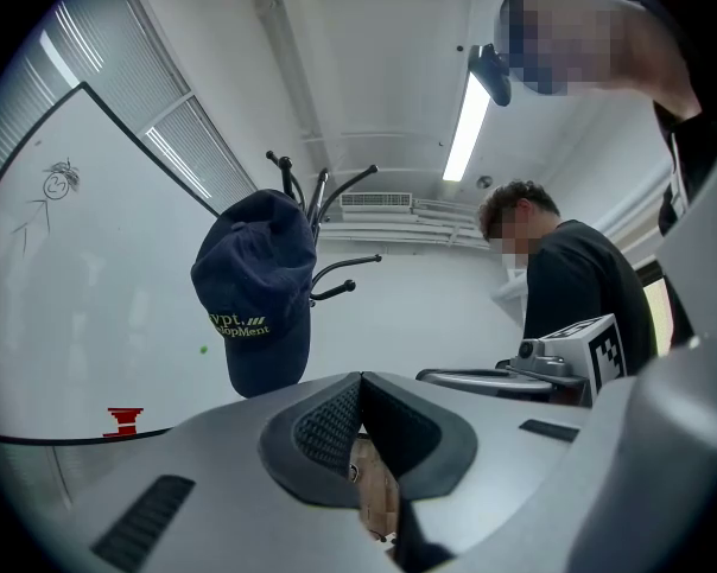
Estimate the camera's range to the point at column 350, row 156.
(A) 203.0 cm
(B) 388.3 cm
(A) 203.0 cm
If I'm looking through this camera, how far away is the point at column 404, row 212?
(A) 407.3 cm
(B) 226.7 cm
(B) 226.7 cm
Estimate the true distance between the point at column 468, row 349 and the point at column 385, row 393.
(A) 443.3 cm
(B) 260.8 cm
(B) 260.8 cm
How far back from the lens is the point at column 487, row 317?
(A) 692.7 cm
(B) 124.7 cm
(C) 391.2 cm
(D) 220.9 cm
(D) 220.9 cm
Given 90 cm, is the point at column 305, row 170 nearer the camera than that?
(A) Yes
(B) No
(B) No
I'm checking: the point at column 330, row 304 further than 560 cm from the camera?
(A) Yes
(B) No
(B) No
